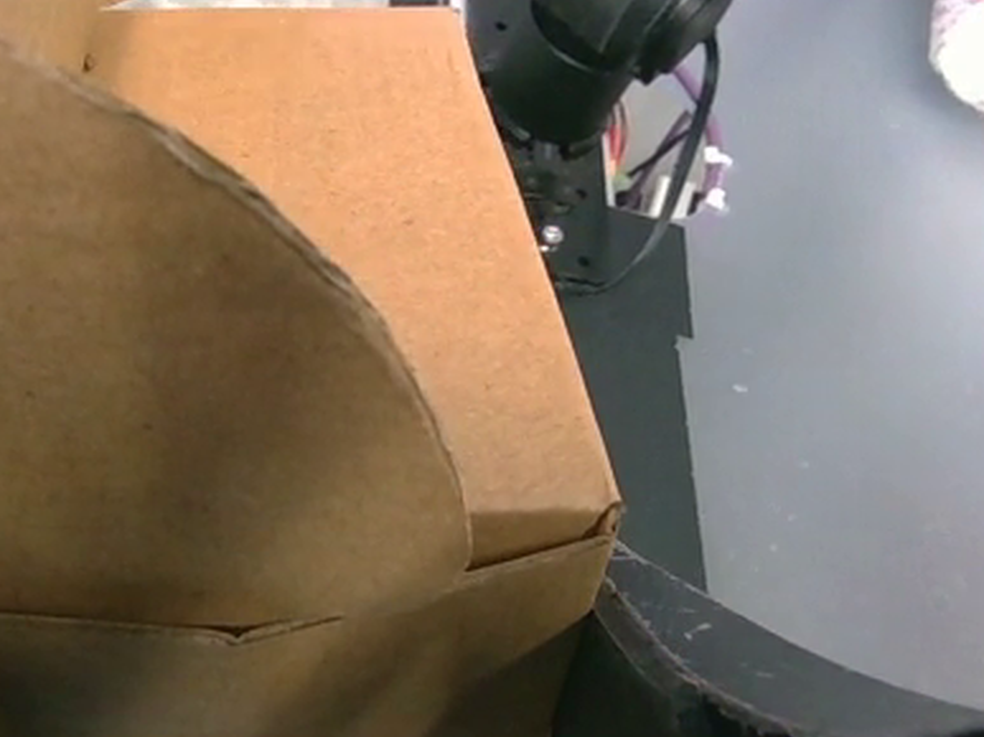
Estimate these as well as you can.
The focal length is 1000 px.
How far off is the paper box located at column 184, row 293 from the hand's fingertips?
Around 3.5 in, I'd say.
